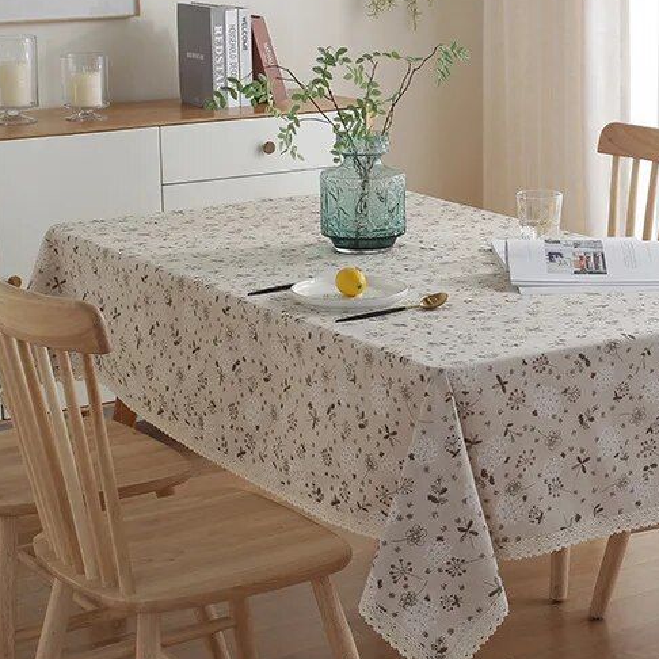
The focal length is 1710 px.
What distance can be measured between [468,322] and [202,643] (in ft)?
3.31

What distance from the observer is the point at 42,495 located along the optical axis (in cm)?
251

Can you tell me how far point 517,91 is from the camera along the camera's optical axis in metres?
5.01

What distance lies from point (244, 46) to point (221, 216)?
1.15m

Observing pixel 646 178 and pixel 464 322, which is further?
pixel 646 178

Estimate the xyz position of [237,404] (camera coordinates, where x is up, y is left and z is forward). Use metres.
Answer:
(-0.12, 0.15, 2.80)

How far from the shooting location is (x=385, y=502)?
245cm

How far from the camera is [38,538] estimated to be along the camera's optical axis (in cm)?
263

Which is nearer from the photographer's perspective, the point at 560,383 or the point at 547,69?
the point at 560,383

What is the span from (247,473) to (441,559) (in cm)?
53

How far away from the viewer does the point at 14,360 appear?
95.8 inches

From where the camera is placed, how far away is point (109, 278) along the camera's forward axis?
317 centimetres

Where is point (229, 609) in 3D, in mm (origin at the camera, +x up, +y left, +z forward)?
(-509, 181, 3117)

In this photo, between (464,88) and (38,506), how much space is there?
2.98m

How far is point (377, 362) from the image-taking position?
2.45 meters

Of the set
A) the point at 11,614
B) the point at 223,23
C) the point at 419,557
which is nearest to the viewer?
the point at 419,557

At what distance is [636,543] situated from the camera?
3.70 m

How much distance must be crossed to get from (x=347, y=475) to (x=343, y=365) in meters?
0.16

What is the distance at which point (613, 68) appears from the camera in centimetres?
468

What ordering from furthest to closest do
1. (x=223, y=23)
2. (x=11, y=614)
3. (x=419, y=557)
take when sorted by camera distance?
(x=223, y=23)
(x=11, y=614)
(x=419, y=557)

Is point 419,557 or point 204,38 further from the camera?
point 204,38

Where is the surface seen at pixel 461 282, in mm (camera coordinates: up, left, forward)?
(80, -226, 2914)

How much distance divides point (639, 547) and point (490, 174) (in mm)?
1800
